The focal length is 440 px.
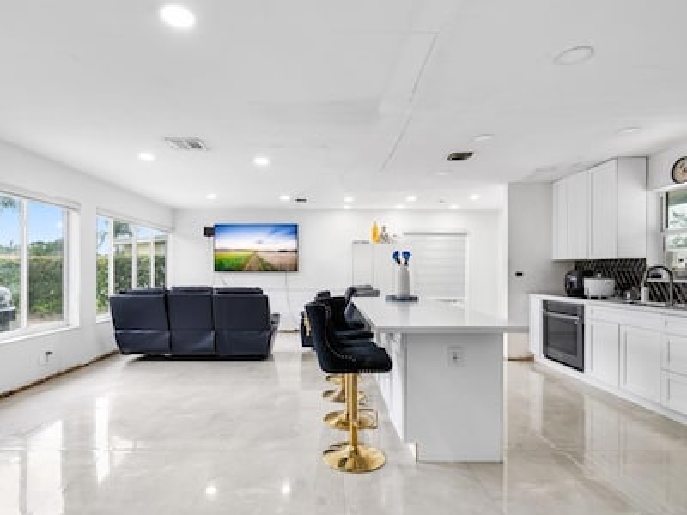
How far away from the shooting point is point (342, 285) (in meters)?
8.84

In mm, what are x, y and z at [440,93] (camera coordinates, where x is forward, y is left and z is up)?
(3148, -659, 1124)

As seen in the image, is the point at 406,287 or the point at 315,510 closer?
the point at 315,510

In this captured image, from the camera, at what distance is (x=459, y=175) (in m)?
5.76

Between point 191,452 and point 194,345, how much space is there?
9.69 ft

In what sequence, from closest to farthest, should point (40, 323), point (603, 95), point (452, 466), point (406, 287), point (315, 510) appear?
point (315, 510) < point (452, 466) < point (603, 95) < point (406, 287) < point (40, 323)

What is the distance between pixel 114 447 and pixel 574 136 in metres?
4.50

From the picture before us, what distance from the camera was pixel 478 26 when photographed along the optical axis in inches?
90.6

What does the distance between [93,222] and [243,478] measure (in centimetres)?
455

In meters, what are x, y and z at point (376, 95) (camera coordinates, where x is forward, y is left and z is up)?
(3.15, -0.22, 1.12)

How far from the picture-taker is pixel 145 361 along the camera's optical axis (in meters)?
5.71

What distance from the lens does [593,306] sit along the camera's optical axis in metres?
4.65

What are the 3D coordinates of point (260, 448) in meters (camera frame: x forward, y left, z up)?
(2.92, 0.57, -1.29)

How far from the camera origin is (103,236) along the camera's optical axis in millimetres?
6388

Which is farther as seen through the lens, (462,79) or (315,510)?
(462,79)

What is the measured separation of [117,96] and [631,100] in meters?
3.63

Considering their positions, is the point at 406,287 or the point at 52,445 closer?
the point at 52,445

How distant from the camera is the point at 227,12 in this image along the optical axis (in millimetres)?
2142

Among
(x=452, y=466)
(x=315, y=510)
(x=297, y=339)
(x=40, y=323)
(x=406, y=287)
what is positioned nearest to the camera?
(x=315, y=510)

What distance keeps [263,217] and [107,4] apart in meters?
6.64

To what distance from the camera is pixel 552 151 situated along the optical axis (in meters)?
4.63

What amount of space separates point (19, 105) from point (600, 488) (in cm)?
458

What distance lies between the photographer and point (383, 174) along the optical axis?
5650mm
